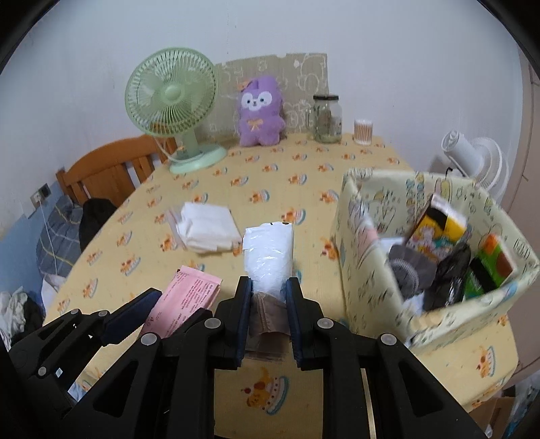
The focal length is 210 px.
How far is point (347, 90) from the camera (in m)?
0.512
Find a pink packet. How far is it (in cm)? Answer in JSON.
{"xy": [192, 290], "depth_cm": 13.1}
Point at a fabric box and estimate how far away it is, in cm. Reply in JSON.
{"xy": [392, 197], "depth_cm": 18.9}
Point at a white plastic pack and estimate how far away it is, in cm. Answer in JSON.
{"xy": [267, 246], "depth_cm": 13.5}
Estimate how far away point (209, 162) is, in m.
0.507
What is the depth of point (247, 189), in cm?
37.8
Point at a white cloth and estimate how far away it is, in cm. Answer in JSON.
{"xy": [205, 227], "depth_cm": 24.3}
